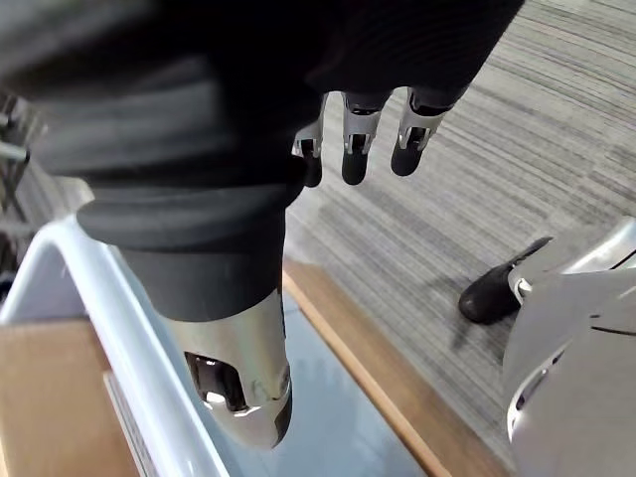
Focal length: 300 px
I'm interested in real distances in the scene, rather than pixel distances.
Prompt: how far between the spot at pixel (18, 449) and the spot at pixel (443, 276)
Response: 22.9 inches

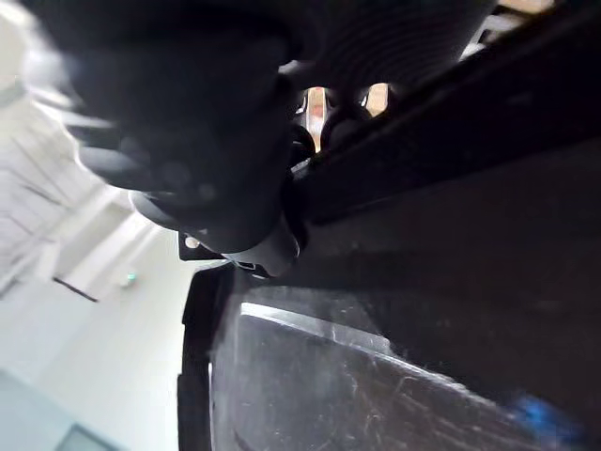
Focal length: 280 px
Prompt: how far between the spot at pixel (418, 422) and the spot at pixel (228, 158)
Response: 3.9 inches

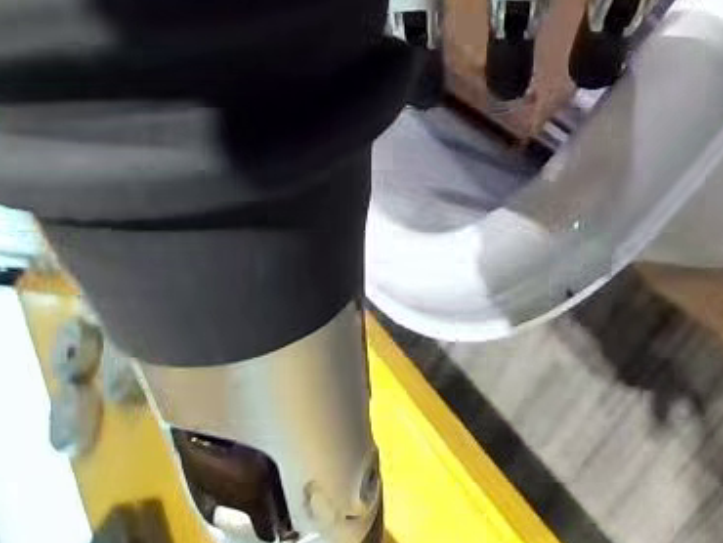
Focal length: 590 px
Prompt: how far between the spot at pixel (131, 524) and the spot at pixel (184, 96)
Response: 29.3 inches

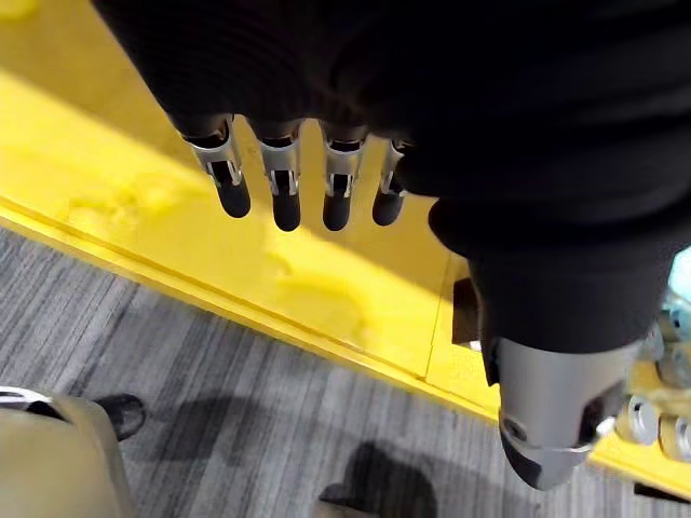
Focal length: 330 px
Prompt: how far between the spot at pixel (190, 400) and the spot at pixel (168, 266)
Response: 10.9 inches

